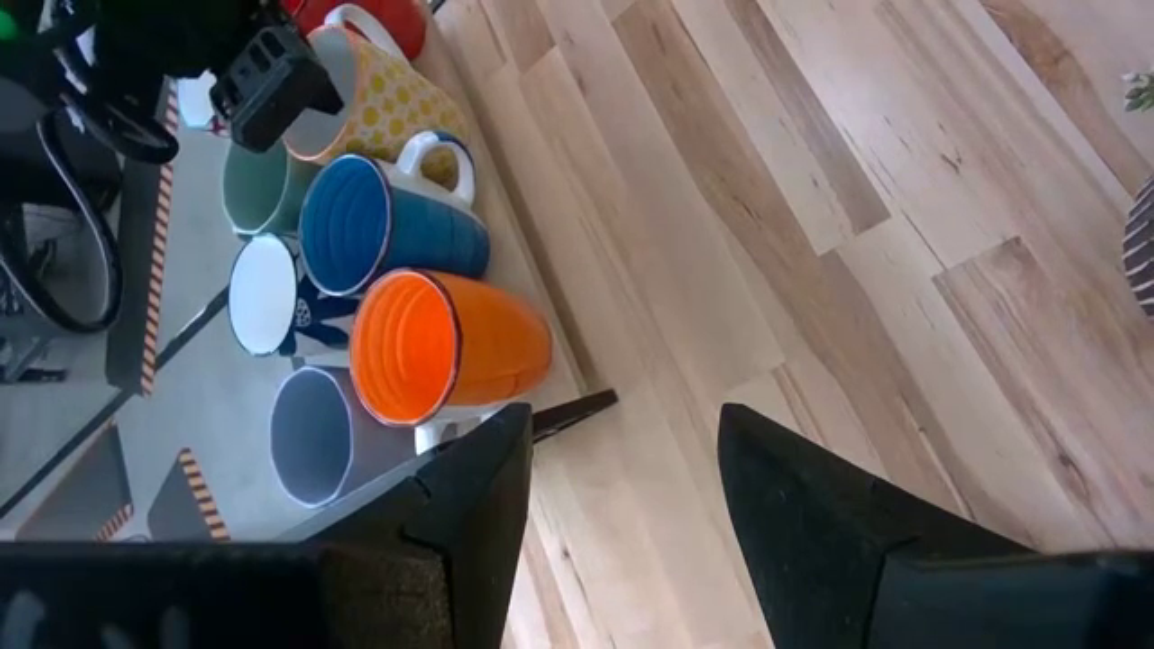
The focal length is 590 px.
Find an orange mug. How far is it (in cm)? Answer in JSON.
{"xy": [451, 348], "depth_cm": 29.8}
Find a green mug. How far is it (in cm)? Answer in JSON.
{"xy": [265, 179], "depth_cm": 42.9}
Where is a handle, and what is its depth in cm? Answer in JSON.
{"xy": [430, 141], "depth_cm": 35.0}
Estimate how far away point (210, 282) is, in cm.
199.7
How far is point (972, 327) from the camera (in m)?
0.30
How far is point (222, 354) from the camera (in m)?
1.95
